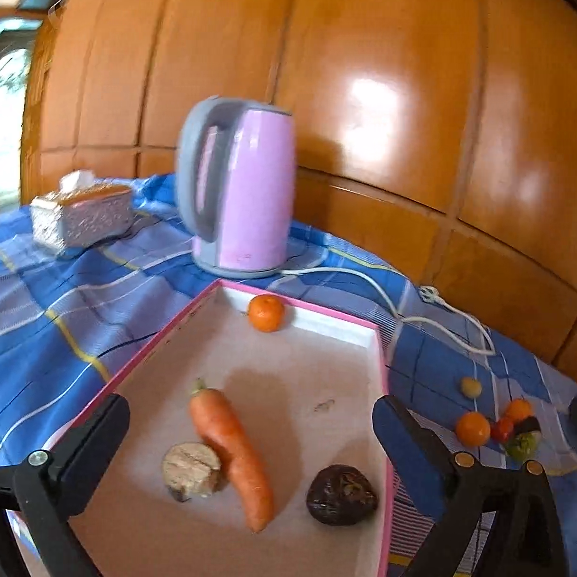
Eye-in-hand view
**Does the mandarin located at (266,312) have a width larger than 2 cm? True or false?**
true

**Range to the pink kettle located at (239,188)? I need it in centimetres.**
It's roughly 34.3 cm from the lens.

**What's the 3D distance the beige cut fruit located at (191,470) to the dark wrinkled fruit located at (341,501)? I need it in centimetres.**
It comes to 8.6 cm.

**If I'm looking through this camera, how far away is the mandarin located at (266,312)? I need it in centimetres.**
Maybe 29.3 cm.

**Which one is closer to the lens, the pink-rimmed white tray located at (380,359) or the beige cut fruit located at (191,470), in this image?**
It looks like the beige cut fruit is nearer.

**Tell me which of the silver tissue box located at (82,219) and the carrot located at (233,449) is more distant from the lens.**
the silver tissue box

